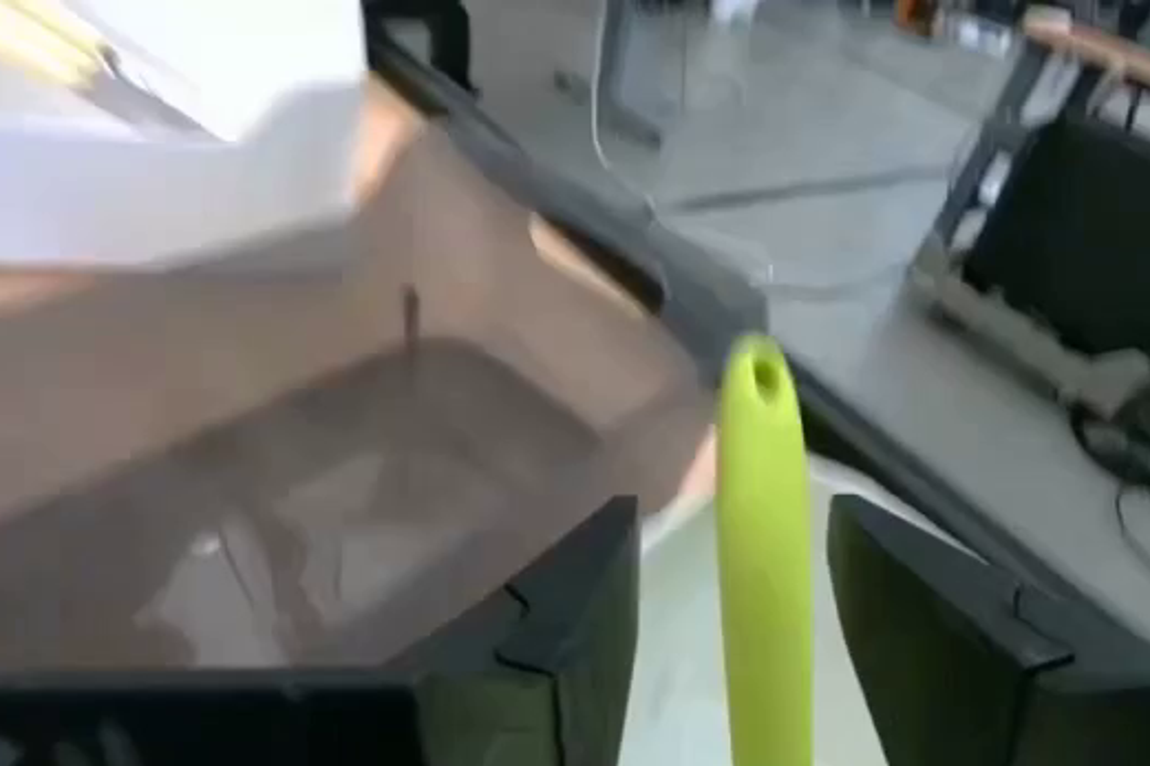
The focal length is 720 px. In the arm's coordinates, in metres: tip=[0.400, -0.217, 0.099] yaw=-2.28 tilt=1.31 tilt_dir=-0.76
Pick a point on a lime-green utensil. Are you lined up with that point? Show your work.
Lime-green utensil: pixel (762, 519)
Spot straight below the gripper: below the image
Offset right in the image ≈ 0.010 m
Offset up in the image ≈ 0.013 m
Image right, in the arm's axes = (cos(yaw), sin(yaw)) = (cos(-2.28), sin(-2.28)) = (-0.651, -0.759)
Image up, in the arm's axes = (-sin(yaw), cos(yaw)) = (0.759, -0.651)
Move = offset right · image right + offset up · image up = 0.010 · (-0.651, -0.759) + 0.013 · (0.759, -0.651) = (0.003, -0.016) m
Target = tip + move = (0.400, -0.217) + (0.003, -0.016) = (0.403, -0.233) m
Distance to move = √(0.003² + (-0.016)²) = 0.016 m
Lined up (within 0.02 m)? 0.016 < 0.02, so yes
